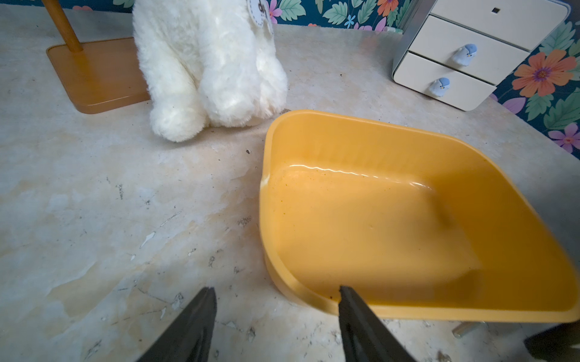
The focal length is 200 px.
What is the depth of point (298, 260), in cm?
17.8
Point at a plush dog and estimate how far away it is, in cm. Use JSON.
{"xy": [210, 65], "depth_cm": 15.0}
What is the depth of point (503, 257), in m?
0.184
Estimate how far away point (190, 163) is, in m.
0.218
